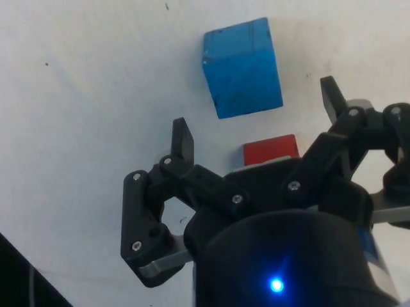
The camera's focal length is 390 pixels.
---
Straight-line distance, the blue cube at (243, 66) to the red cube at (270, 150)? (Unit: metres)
roughly 0.115 m

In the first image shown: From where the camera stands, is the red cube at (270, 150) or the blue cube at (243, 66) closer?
the blue cube

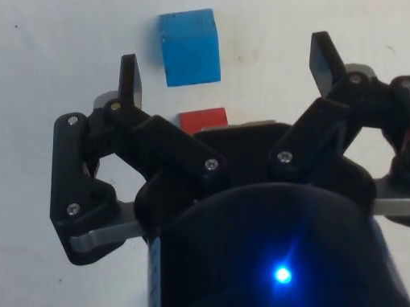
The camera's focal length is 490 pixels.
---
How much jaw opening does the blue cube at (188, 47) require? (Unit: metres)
roughly 0.049 m

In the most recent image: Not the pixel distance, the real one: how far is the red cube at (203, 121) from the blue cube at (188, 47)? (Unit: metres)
roughly 0.115 m

